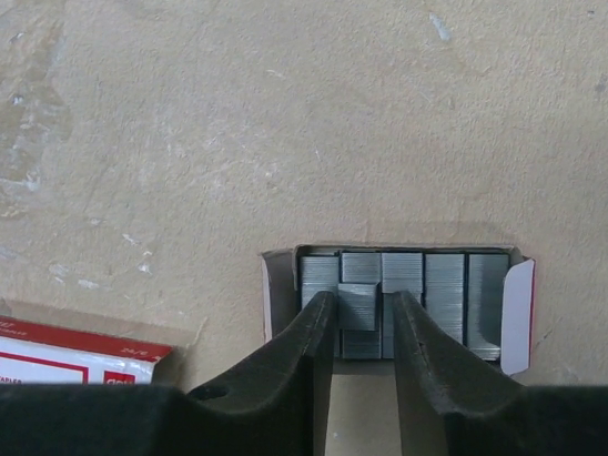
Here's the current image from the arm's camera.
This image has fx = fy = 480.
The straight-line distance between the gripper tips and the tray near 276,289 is 2.7cm.
